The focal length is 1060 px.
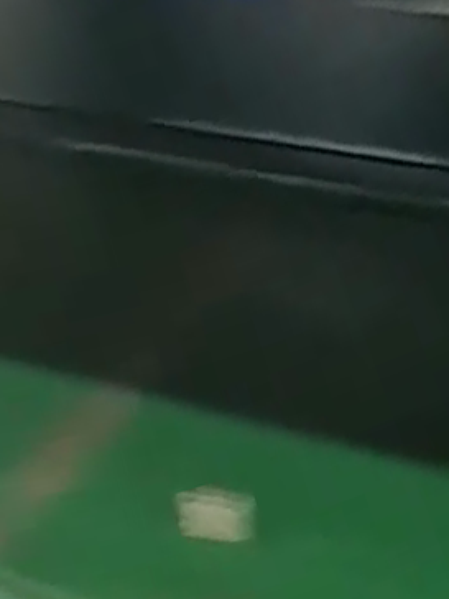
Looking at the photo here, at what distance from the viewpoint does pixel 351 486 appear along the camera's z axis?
0.50 meters

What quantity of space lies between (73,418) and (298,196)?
11.06 inches

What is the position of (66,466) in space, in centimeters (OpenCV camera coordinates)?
(-8.1, 8.6, 55.4)

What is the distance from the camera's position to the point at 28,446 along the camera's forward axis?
0.57 metres

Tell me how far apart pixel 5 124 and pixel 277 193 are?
0.28m

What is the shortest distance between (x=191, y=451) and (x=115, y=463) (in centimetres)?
4.0

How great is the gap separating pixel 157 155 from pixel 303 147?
0.12 metres

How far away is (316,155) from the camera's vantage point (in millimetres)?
820

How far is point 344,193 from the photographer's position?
768 millimetres

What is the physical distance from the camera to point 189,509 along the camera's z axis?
0.50 m

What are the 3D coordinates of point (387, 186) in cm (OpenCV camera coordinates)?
(11.8, -8.2, 76.6)

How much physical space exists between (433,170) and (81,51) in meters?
0.56

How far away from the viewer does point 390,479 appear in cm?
49.6

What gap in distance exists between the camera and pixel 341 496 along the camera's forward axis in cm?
50.1

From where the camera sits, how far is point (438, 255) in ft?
2.36

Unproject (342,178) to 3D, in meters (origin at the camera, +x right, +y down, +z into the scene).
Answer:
(0.088, -0.090, 0.787)

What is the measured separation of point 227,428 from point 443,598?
0.14m

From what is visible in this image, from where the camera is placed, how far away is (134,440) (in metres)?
0.55
